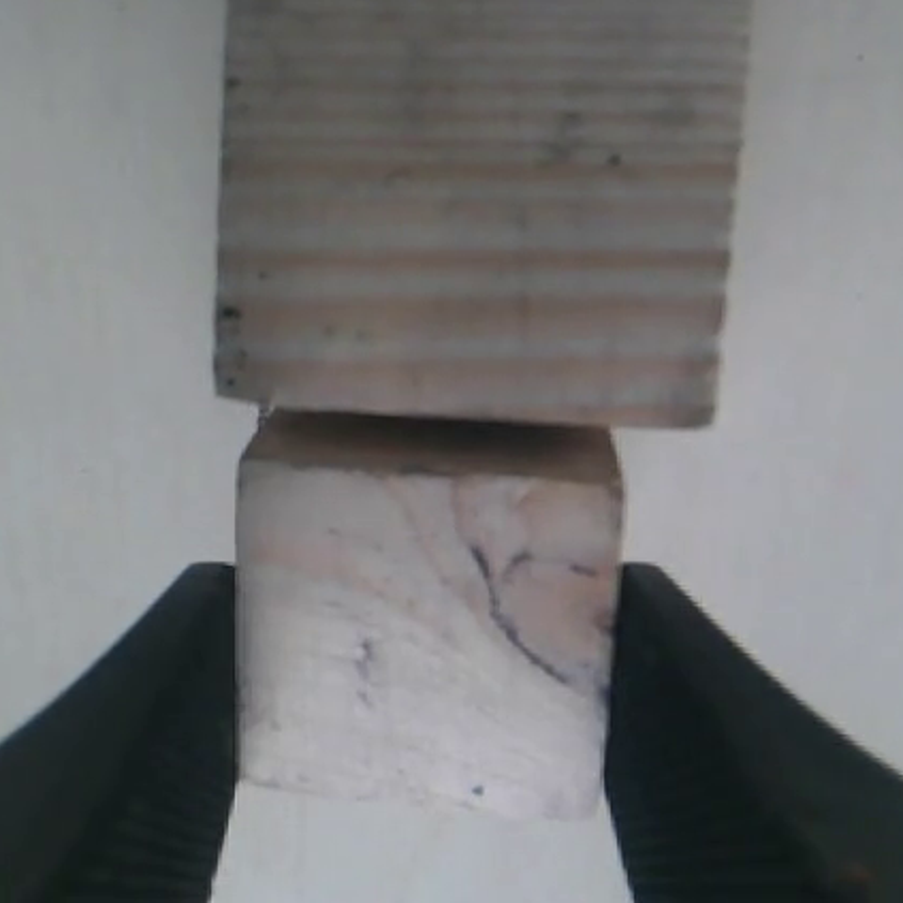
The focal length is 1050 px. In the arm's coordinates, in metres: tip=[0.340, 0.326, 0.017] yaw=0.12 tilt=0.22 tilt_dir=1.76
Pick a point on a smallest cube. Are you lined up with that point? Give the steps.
Smallest cube: pixel (428, 647)
Spot straight below the gripper: (412, 630)
Offset right in the picture ≈ 0.001 m
Offset up in the picture ≈ 0.009 m
Picture right, in the arm's axes = (cos(yaw), sin(yaw)) = (cos(0.12), sin(0.12)) = (0.993, 0.120)
Picture up, in the arm's axes = (-sin(yaw), cos(yaw)) = (-0.120, 0.993)
Move = offset right · picture right + offset up · picture up = 0.001 · (0.993, 0.120) + 0.009 · (-0.120, 0.993) = (0.000, 0.009) m
New position = tip + move = (0.340, 0.326) + (0.000, 0.009) = (0.340, 0.335) m
Length of the move = √(0.000² + 0.009²) = 0.009 m
Lined up (within 0.02 m)? 0.009 < 0.02, so yes
